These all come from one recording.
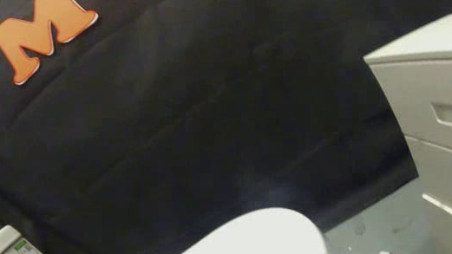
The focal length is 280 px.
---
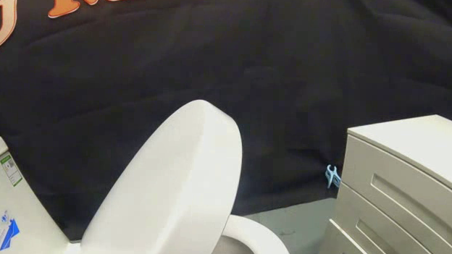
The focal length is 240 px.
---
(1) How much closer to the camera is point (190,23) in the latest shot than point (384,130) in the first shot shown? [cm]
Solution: 16.3 cm.
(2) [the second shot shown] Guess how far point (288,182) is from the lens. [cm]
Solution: Roughly 125.5 cm.
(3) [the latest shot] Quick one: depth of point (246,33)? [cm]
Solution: Roughly 96.4 cm.
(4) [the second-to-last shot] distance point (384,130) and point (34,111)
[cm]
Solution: Roughly 136.2 cm.
